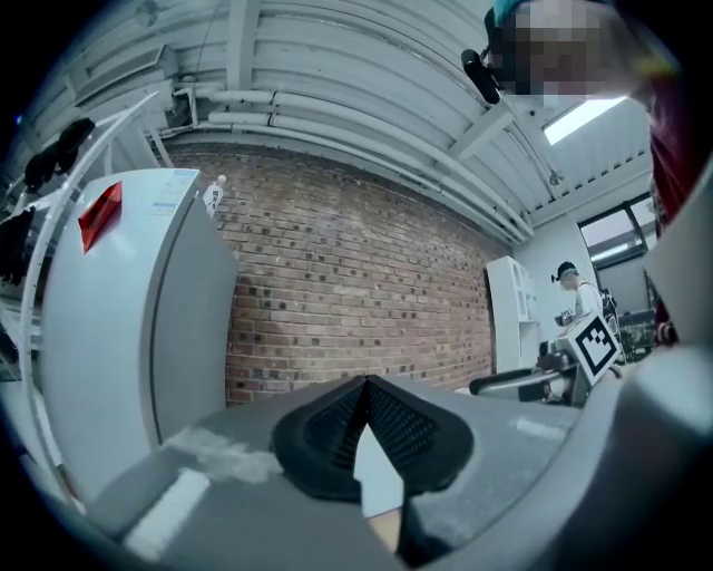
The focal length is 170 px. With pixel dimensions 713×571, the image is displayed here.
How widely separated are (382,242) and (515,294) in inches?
50.90

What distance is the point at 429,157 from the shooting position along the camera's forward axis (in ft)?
4.45

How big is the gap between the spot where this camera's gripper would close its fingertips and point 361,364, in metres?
0.85

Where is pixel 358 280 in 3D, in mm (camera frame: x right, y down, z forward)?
(-6, -45, 987)

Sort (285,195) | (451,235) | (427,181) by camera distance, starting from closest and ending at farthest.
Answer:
(285,195) → (427,181) → (451,235)

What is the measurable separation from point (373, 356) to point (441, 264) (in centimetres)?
91.6

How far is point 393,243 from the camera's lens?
3.788ft

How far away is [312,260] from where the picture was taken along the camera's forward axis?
2.994 feet

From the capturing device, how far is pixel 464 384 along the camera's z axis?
44.01 inches

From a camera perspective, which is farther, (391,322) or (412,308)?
(412,308)

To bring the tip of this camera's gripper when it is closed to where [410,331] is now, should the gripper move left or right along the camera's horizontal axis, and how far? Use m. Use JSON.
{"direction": "right", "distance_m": 0.323}

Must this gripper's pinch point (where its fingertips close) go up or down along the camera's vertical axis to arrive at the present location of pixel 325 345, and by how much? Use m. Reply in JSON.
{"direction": "down", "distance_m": 0.242}

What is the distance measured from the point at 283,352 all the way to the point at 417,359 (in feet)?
2.64

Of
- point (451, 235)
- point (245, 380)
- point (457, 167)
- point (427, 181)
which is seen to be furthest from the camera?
point (451, 235)

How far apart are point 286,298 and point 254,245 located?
34.4cm

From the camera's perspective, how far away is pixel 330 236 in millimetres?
988

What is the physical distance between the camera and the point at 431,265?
124.5 centimetres

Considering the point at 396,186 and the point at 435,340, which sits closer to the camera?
the point at 435,340

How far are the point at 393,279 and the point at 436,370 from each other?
2.327 ft

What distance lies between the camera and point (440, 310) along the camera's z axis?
1.18 metres

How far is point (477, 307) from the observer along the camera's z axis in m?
1.37

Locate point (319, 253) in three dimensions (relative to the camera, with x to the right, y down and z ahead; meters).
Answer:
(-0.229, -0.198, 0.937)

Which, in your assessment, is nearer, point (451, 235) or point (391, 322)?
point (391, 322)

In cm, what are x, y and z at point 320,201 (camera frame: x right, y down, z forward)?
(-25.6, -57.3, 102.0)

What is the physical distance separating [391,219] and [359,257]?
448mm

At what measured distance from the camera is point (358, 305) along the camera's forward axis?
95.2 centimetres

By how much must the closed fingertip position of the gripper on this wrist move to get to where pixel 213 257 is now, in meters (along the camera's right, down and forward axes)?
(-0.473, -0.153, 0.323)
